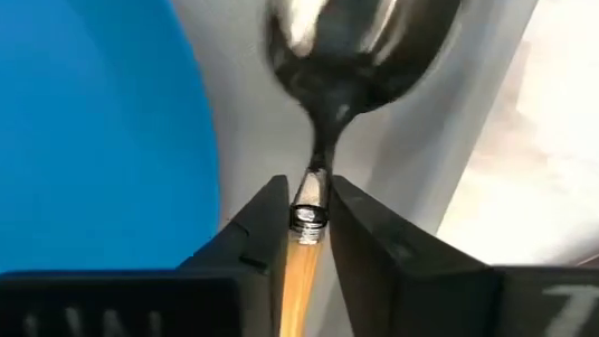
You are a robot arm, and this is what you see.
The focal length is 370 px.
(1) How far left or right of the fingertips is the orange handle at (304,242)?
Solution: left by 0.4 cm
(2) How much lateral travel brings the tool tip in line with the plate at (38,102)?
Solution: left by 11.4 cm
(3) teleop check: sideways distance from claw to the bowl at (59,113)?
Solution: left by 10.5 cm
(4) How far forward until the jaws are level with the plate at (38,102)?
Solution: 5.3 cm
(5) you need to point at the plate at (38,102) - up or down in your camera picture?
Solution: up
